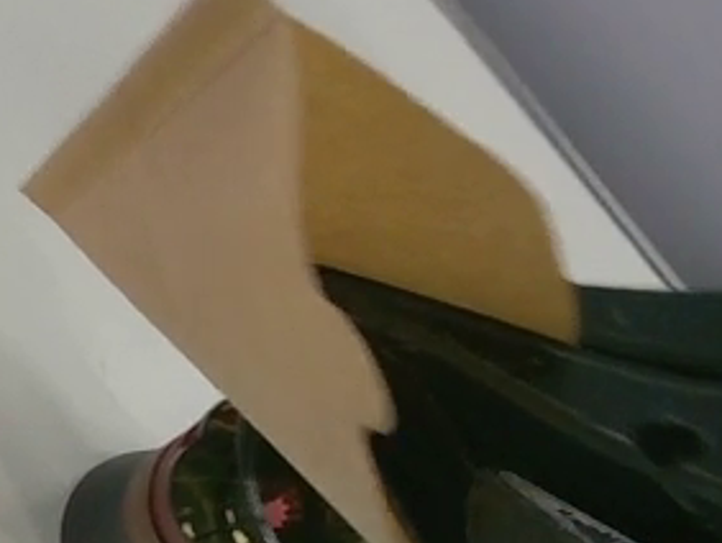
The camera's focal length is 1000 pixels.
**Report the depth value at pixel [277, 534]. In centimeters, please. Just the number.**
34.4

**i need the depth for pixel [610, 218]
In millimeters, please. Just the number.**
836

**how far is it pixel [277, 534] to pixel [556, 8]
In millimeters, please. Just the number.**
613

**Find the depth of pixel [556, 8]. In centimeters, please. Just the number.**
85.0

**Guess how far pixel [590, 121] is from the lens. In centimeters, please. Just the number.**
88.0

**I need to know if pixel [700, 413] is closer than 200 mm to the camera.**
Yes.

